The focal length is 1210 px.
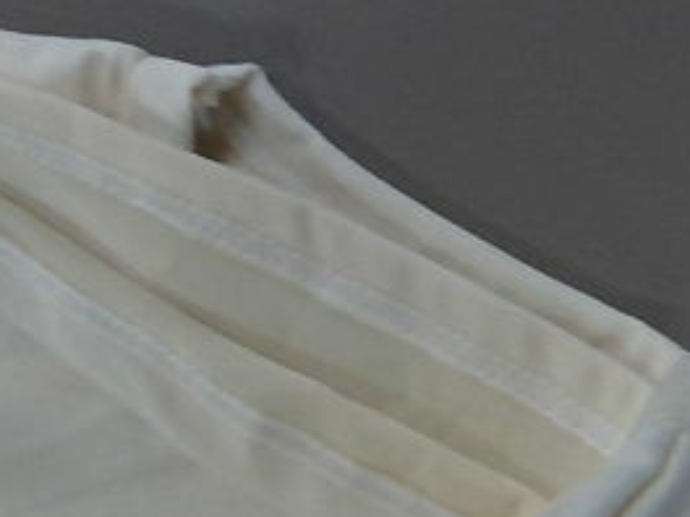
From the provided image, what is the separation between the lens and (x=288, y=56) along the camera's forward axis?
10.41 inches

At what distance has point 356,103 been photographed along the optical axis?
26.3 centimetres

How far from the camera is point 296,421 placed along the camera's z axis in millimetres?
273

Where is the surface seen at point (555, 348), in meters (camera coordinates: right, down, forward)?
(0.045, 0.019, 0.260)

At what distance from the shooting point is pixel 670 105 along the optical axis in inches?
9.82

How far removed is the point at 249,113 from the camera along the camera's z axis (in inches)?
10.57

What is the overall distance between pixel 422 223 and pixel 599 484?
0.250 ft

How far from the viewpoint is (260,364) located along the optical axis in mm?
273

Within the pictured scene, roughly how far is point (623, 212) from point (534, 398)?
4.4 centimetres

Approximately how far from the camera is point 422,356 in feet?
0.876

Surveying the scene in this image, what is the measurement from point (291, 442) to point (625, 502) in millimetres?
88

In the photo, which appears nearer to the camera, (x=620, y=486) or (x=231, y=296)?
(x=620, y=486)

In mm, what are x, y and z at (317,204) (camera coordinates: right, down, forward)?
(-6, -12, 269)

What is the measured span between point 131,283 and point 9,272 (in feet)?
0.100

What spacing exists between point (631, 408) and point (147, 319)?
0.107 m

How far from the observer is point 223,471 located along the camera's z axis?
0.278 meters

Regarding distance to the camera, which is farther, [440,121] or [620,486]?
[440,121]

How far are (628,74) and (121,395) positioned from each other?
13.4 cm

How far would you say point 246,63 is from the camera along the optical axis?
0.267m

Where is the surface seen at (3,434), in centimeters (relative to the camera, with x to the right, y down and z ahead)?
(-8.0, 4.1, 28.9)

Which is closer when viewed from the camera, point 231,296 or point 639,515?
point 639,515
